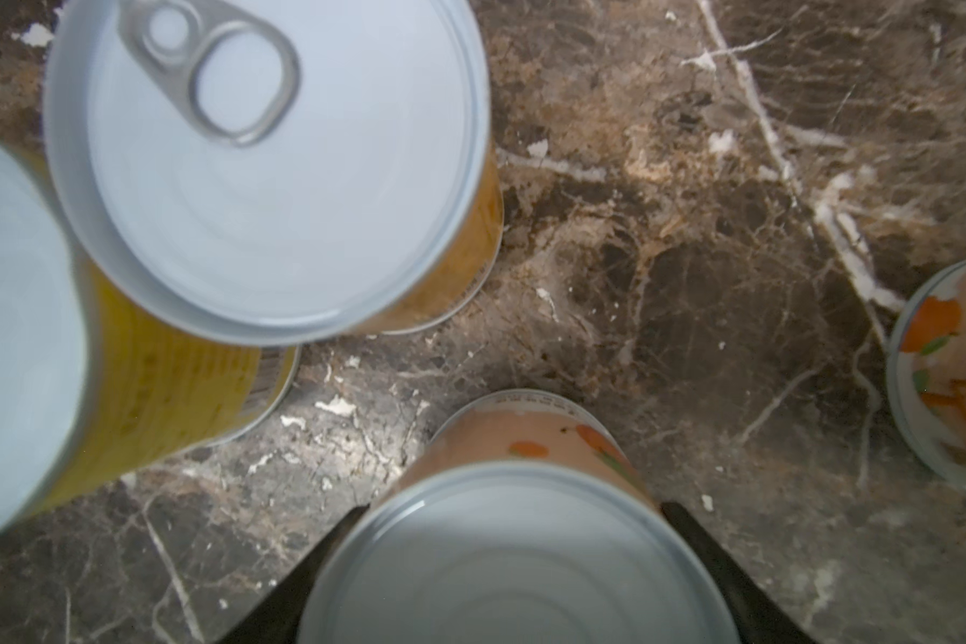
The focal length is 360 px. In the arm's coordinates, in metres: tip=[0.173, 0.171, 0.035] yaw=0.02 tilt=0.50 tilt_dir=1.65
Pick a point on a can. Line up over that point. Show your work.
Can: pixel (270, 156)
Where the gripper would land: (515, 479)
Error right in the picture ≈ -0.040 m
Error up in the picture ≈ 0.076 m
Picture right, in the arm's axes = (cos(yaw), sin(yaw)) = (cos(0.02), sin(0.02)) = (1.000, 0.020)
Picture up, in the arm's axes = (-sin(yaw), cos(yaw)) = (-0.020, 1.000)
Move = error right × picture right + error up × picture up = -0.040 × (1.000, 0.020) + 0.076 × (-0.020, 1.000) = (-0.042, 0.075) m
New position = tip + move = (0.173, 0.171) + (-0.042, 0.075) = (0.131, 0.246) m
Distance to move = √((-0.042)² + 0.075²) = 0.086 m
Lined up already (within 0.02 m)? 0.086 ≥ 0.02, so no
